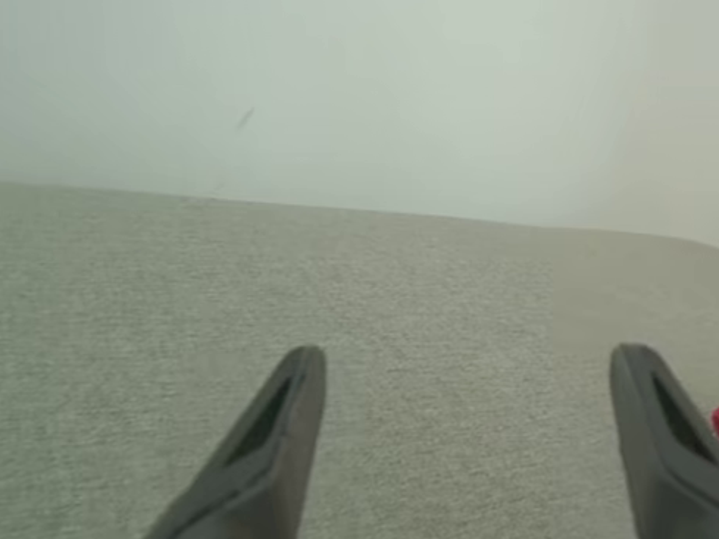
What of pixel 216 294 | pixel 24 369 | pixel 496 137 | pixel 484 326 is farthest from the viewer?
pixel 496 137

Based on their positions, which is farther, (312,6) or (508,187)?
(508,187)

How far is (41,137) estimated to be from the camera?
1.663 ft

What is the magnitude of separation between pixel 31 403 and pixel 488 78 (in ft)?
1.59

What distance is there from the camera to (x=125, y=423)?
0.713 feet

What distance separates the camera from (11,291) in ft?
0.86

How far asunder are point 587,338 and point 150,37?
0.35 meters

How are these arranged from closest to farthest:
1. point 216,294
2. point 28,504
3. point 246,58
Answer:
point 28,504 → point 216,294 → point 246,58

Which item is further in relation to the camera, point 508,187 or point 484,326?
point 508,187

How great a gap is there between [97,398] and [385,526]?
96mm

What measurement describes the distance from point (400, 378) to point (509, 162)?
0.41 m

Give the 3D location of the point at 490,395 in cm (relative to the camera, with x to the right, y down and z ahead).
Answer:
(5.5, 5.3, 29.3)

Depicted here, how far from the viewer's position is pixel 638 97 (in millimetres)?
661

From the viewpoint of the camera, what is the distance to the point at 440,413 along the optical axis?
0.27 meters

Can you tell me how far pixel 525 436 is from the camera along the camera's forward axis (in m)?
0.27

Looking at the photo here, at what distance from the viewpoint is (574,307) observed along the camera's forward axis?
41.6 centimetres

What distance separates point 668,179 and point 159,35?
1.653 feet

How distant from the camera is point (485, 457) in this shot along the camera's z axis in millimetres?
254

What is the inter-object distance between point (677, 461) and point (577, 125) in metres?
0.62

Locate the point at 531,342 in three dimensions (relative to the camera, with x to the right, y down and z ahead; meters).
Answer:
(0.088, 0.037, 0.355)

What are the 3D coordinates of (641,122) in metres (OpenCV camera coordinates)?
(0.274, -0.144, 0.676)

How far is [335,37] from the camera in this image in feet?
1.80

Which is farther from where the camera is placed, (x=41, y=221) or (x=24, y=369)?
(x=41, y=221)
